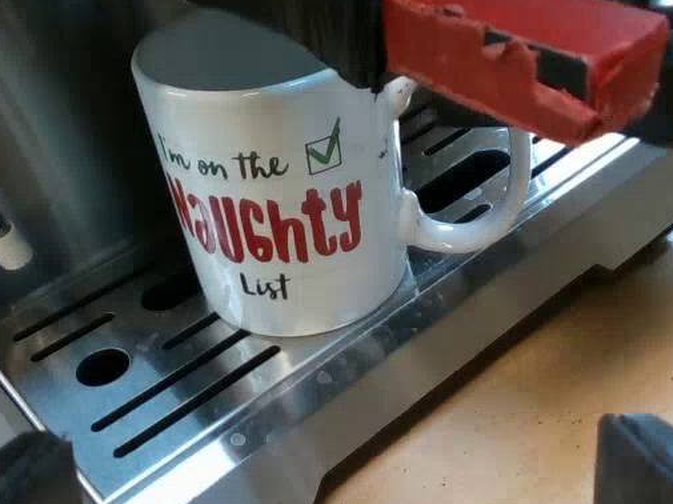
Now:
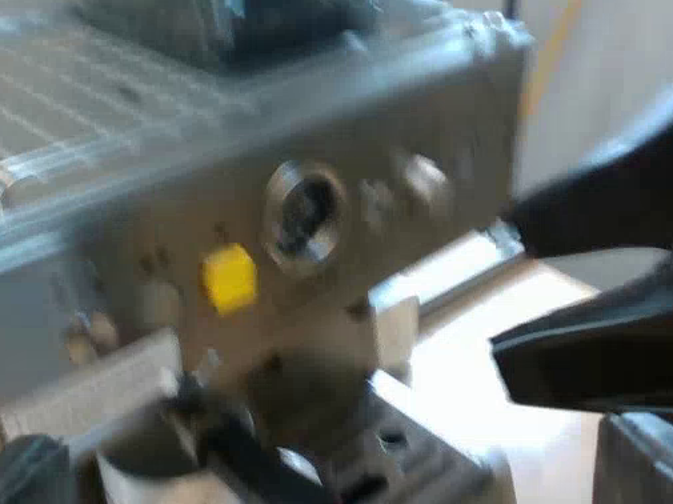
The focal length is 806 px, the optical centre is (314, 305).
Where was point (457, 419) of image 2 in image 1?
hidden
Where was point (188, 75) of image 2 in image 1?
out of view
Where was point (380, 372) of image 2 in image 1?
hidden
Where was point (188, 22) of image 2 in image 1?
out of view
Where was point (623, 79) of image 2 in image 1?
out of view
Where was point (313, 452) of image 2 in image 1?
hidden
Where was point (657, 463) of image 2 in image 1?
on the gripper
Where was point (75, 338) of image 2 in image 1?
out of view
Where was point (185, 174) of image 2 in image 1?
out of view
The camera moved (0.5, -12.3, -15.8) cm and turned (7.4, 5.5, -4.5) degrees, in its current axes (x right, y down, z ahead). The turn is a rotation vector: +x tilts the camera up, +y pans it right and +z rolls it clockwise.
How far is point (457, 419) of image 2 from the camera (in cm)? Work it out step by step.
Same point in image 1: hidden, so can't triangulate
Depth ≈ 65.6 cm
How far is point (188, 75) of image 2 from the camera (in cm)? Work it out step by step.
Same point in image 1: out of view, so can't triangulate
Depth ≈ 35.2 cm
